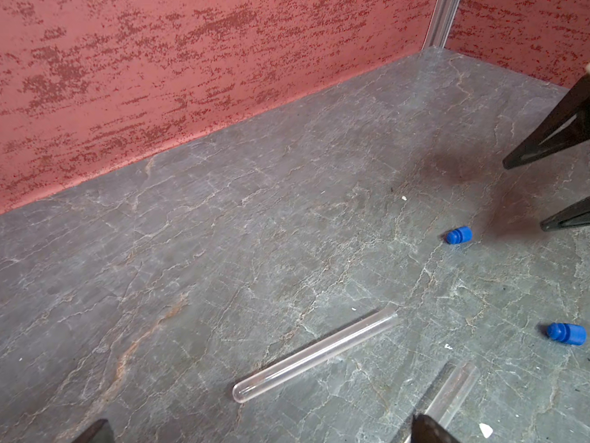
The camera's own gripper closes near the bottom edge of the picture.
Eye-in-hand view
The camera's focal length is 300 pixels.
### left/right distance from the fingertips to the test tube @ 376,322
A rough figure will do. Tell me briefly.
Estimate: 4 inches right.

### What's the along-axis gap between the gripper tips and the test tube @ 376,322? A rough figure will do. Tell me briefly.
About 6 inches, forward only.

### Estimate how much forward motion is left before the fingertips draw level with the blue stopper @ 569,333. A rough figure will do. Tell me briefly.
About 5 inches.

### Should you shift left or right to be lined up with the blue stopper @ 569,333? Tell me briefly.
That's right.

